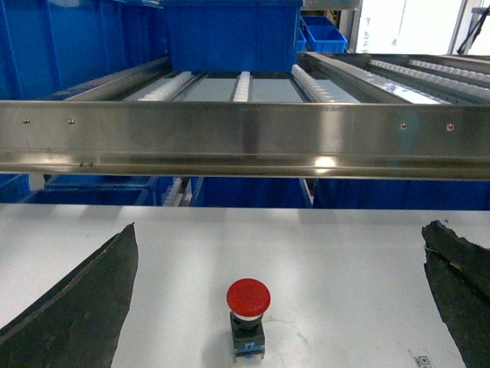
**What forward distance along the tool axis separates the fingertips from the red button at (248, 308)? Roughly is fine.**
roughly 5 in

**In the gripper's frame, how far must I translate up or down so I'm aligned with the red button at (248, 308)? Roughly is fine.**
down 7 in

